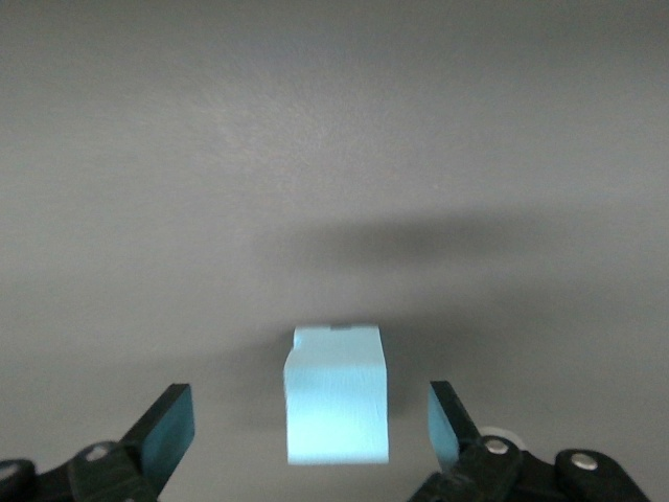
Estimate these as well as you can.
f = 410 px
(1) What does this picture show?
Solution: A light blue block sits on a plain grey surface between two black gripper fingers with blue pads.
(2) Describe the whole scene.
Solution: A pale blue block stands near the bottom middle of the view, with the open fingers of a black gripper on either side. The rest of the view is a plain grey surface with soft, dark shadows. A small part of something white and rounded shows behind the right finger.
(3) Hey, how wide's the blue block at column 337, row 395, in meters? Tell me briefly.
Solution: The blue block at column 337, row 395: about 0.056 m.
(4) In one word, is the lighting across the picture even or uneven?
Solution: Uneven
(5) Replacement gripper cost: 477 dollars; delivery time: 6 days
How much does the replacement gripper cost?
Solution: The replacement gripper costs 477 dollars.
